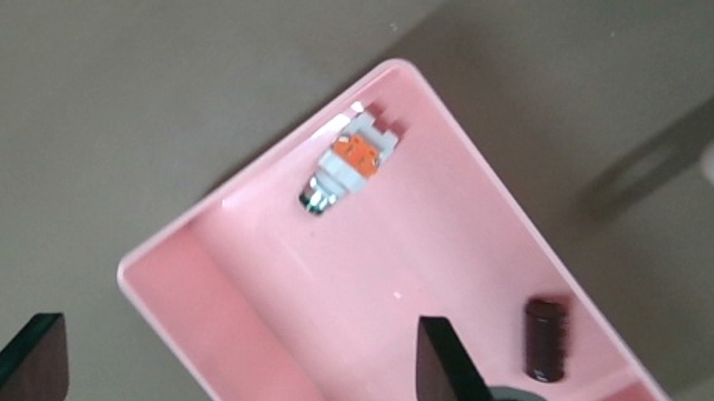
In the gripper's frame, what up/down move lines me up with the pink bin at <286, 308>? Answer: 11.5 centimetres down
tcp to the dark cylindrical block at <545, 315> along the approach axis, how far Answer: About 25.9 centimetres
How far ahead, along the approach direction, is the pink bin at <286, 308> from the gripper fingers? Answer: About 31.5 centimetres
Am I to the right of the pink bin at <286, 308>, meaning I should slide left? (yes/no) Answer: No
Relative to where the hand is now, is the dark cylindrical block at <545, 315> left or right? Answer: Right
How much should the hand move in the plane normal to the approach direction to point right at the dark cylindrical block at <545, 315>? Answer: 20.4 centimetres to the right and 9.8 centimetres down
